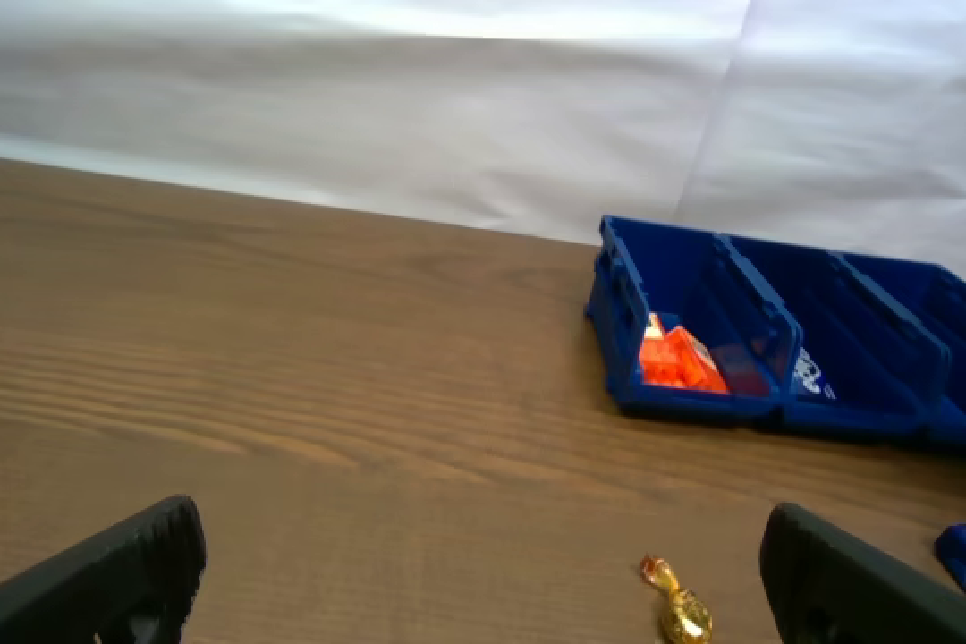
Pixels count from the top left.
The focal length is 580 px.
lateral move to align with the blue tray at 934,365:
Right 27.5 centimeters.
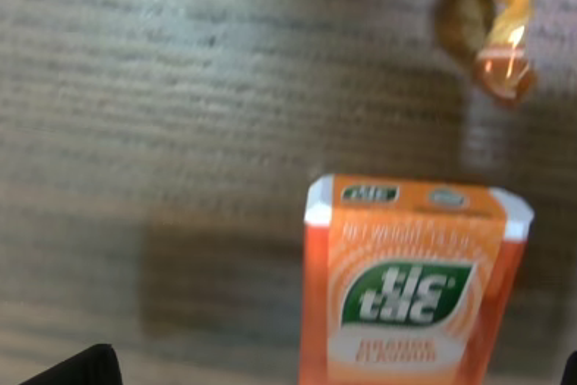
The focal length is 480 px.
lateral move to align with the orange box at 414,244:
Right 1.4 centimeters.
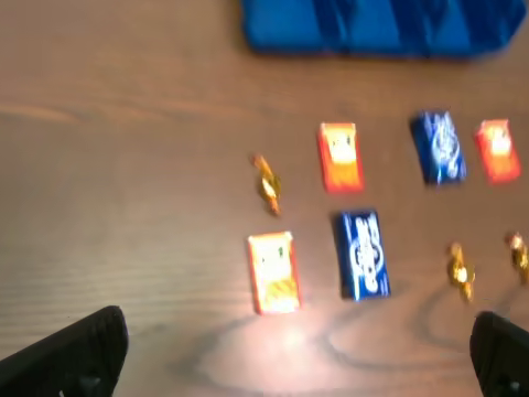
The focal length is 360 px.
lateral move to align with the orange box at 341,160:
Right 3.3 centimeters.
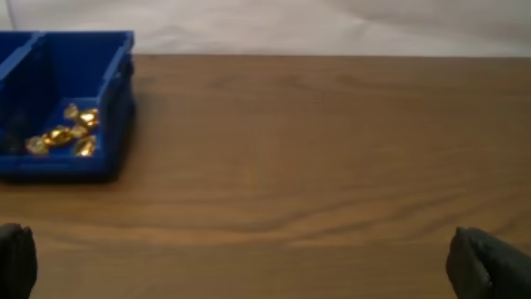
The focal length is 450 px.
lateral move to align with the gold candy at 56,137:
Left 18.3 centimeters.
